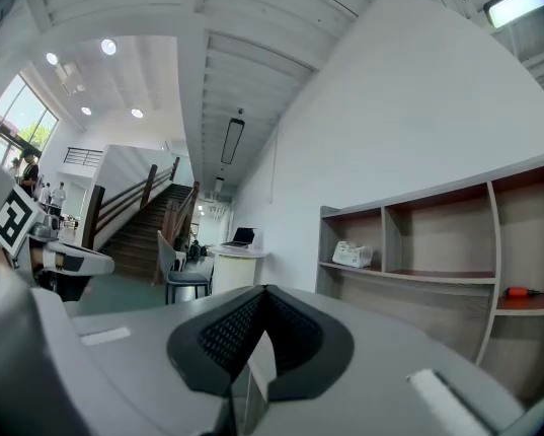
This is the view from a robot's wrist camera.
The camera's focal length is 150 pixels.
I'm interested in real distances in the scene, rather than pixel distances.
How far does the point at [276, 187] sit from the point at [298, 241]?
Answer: The real-world distance between the point at [298, 241] and the point at [276, 187] is approximately 2.6 feet.
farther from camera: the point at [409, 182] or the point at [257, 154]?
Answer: Checking the point at [409, 182] against the point at [257, 154], the farther from the camera turns out to be the point at [257, 154].
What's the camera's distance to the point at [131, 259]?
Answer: The point at [131, 259] is at a depth of 6.8 feet.
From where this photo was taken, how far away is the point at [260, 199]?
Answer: From the viewpoint of this photo, the point at [260, 199] is 6.9 feet away.
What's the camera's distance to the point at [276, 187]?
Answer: The distance between the lens and the point at [276, 187] is 5.5 feet.
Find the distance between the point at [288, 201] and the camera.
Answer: Along the camera's viewing axis, the point at [288, 201] is 4.4 feet out.
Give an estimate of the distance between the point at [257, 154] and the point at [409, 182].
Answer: Between the point at [257, 154] and the point at [409, 182], the distance is 8.9 feet.
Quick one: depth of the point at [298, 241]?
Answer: From the lens, the point at [298, 241] is about 3.6 feet away.
